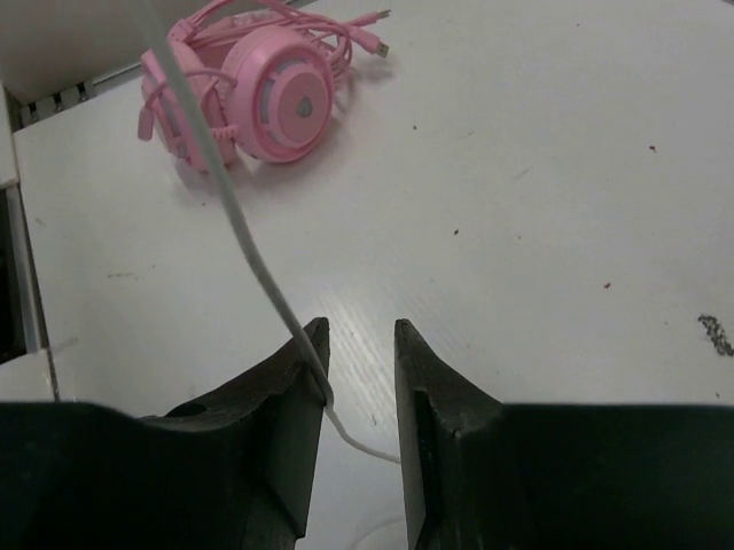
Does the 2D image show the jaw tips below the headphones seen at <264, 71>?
Yes.
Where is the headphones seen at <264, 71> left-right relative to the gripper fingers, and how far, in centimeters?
Left: 7.8 cm.
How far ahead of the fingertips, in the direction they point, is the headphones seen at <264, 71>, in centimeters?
23.9 cm.
